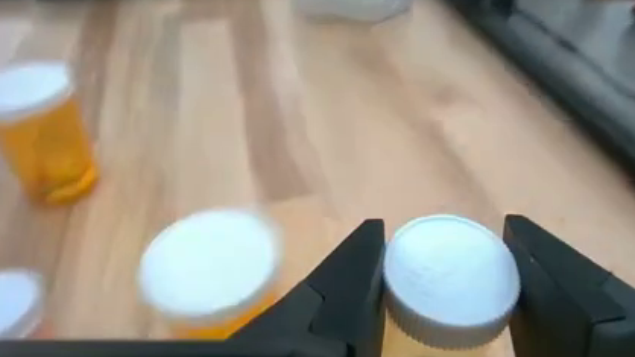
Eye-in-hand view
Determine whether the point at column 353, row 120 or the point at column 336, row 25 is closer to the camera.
The point at column 353, row 120

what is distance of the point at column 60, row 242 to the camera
About 27.3 centimeters

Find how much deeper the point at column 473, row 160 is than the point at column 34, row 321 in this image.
About 14.6 centimeters

